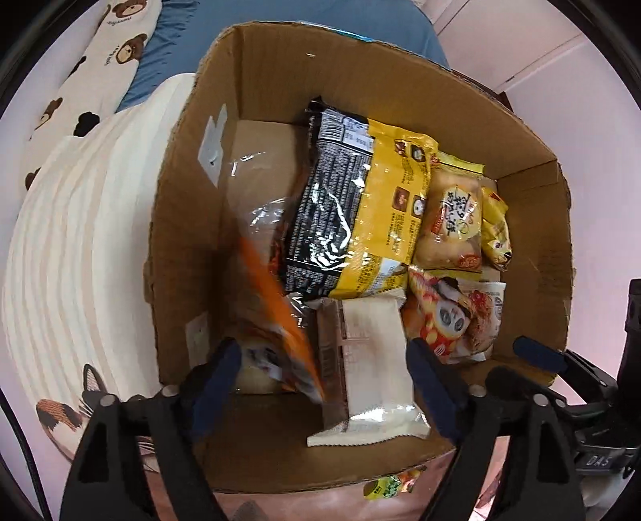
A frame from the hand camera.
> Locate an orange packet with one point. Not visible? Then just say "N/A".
(x=276, y=317)
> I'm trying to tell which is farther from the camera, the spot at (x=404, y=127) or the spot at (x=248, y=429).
The spot at (x=404, y=127)
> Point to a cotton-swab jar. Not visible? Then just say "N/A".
N/A
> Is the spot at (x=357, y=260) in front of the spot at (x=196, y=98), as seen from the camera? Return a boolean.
False
